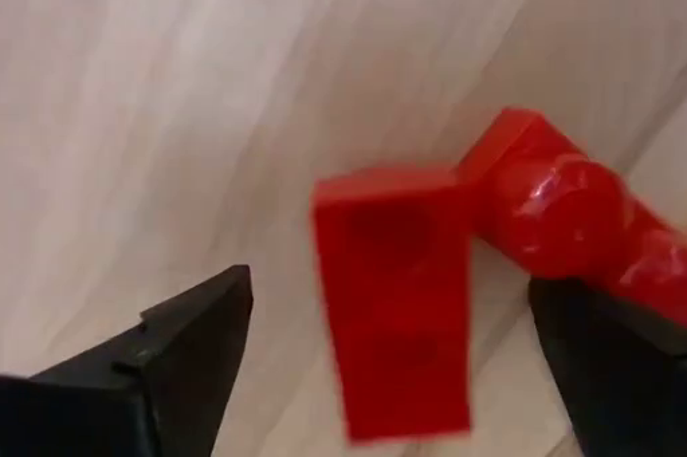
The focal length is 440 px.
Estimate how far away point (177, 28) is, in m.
0.110
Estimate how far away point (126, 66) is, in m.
0.113
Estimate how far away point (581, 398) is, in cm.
8.3
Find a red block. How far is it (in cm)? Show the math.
Location: (391, 216)
Edges: (326, 309), (468, 295)
Size in pixels = sqrt((468 - 326)^2 + (309 - 295)^2) = 143 px
True size: about 2.8 cm
Distance from the camera = focal length * true size / size in pixels = 440 * 2.8 / 143 = 8.6 cm
